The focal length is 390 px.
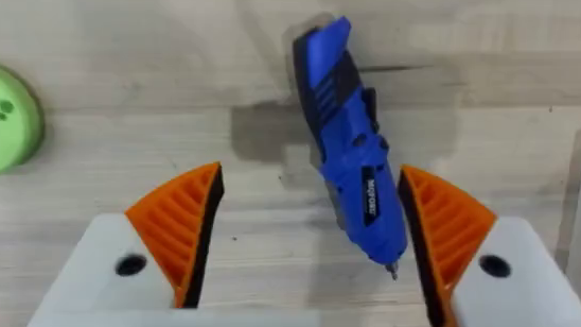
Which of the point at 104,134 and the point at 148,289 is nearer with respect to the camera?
the point at 148,289

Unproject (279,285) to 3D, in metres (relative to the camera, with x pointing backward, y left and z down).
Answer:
(-0.382, 0.011, 0.119)

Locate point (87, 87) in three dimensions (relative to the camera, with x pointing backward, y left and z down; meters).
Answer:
(-0.310, 0.160, -0.060)

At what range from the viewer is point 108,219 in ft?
0.448

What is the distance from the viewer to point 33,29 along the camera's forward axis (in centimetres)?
29.7

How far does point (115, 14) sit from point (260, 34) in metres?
0.109

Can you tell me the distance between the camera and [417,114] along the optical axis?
0.320 metres

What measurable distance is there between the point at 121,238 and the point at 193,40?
0.208 m

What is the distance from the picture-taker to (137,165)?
33.3cm

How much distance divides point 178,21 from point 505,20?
25.1 centimetres

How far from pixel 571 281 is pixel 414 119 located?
0.236m

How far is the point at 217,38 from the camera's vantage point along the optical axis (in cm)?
29.9

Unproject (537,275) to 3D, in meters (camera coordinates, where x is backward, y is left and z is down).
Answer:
(-0.114, -0.074, 0.034)

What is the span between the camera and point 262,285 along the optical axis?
0.381m

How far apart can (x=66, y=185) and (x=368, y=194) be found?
0.839 ft

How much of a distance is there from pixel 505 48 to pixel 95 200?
14.36 inches

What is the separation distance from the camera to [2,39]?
30.0cm

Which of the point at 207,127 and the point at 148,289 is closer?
the point at 148,289

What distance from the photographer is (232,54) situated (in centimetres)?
30.3

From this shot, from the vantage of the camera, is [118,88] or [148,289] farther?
[118,88]

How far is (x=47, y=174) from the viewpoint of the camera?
1.097 ft
